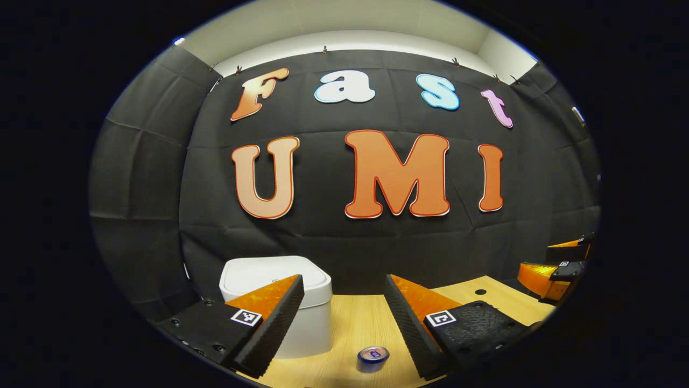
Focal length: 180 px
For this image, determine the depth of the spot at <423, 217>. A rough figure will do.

about 0.58 metres

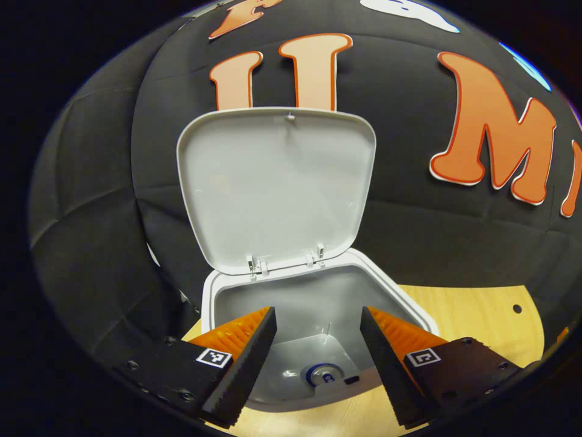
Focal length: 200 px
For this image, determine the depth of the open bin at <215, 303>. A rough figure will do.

about 0.22 metres

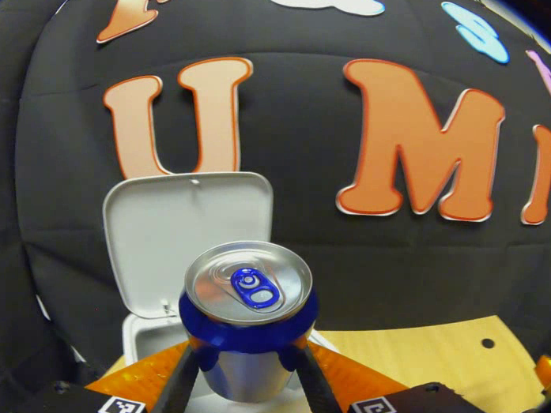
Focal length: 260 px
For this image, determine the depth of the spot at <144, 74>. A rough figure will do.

about 0.41 metres

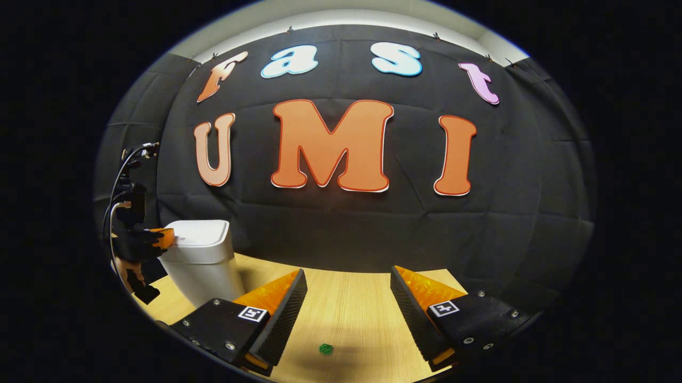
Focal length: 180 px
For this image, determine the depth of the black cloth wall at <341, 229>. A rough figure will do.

about 0.61 metres

